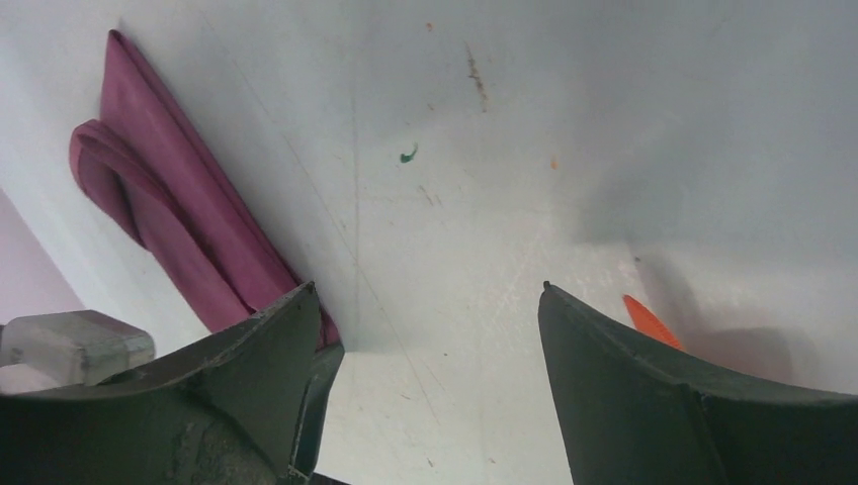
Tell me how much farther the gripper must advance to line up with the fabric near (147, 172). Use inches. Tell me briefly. Close to 5.9 inches.
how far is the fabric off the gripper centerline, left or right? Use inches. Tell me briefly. 7.9 inches left, more or less.
